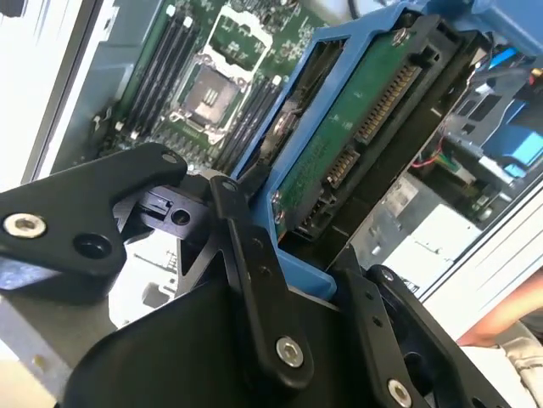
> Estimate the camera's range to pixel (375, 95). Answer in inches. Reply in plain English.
I'd say 4.2 inches.
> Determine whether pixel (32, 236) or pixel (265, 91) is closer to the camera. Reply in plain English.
Looks like pixel (32, 236).
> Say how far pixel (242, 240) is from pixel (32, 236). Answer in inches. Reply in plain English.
My estimate is 1.8 inches.
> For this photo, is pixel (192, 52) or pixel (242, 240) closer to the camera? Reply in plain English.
Pixel (242, 240) is in front.
